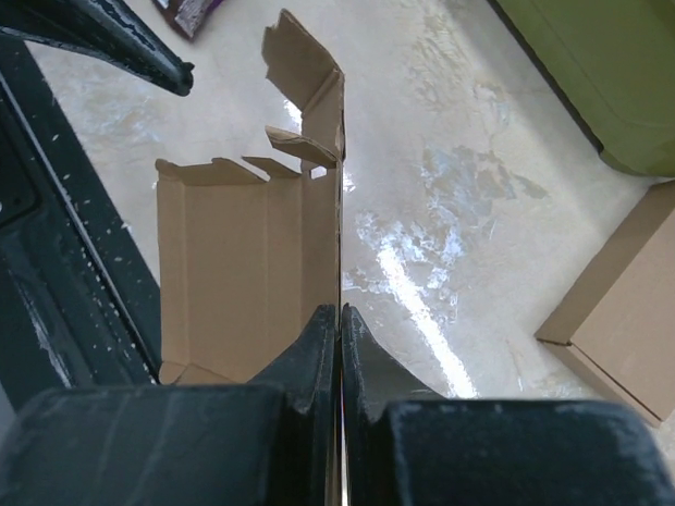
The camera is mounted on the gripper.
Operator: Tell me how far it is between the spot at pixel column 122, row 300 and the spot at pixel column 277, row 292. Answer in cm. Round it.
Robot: ~21 cm
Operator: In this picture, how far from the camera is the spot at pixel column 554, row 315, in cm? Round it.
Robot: Approximately 36 cm.
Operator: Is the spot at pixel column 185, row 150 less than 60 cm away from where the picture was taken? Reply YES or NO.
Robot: YES
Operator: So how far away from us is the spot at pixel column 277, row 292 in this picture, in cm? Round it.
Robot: 23 cm from the camera.
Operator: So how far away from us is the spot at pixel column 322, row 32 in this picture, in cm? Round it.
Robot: Maybe 40 cm.
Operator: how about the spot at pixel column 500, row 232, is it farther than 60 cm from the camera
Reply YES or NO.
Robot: NO
